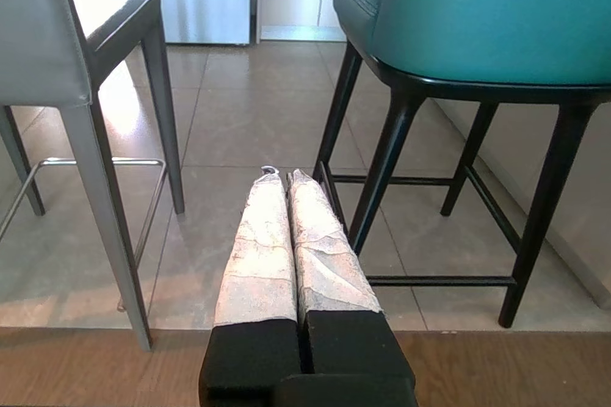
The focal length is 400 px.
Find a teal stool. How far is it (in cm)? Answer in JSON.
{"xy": [498, 30], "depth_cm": 44.7}
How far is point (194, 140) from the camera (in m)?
1.408
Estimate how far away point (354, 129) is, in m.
1.499
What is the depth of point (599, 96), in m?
0.519
